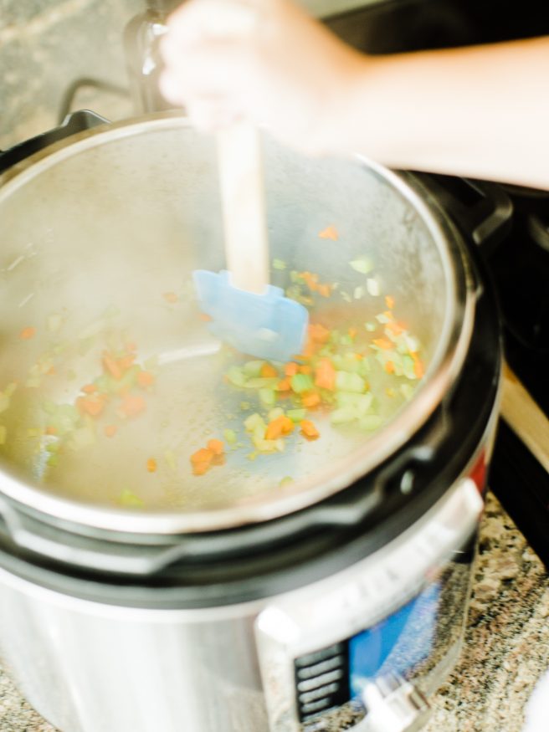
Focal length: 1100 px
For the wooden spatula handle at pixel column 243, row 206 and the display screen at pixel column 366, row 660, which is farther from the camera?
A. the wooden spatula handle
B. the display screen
A. the wooden spatula handle

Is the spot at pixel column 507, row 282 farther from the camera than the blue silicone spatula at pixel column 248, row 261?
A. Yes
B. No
A. Yes

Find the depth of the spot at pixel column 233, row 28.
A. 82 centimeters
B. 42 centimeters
B. 42 centimeters

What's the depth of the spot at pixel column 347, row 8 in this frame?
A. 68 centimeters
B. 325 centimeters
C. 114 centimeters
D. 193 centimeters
A. 68 centimeters

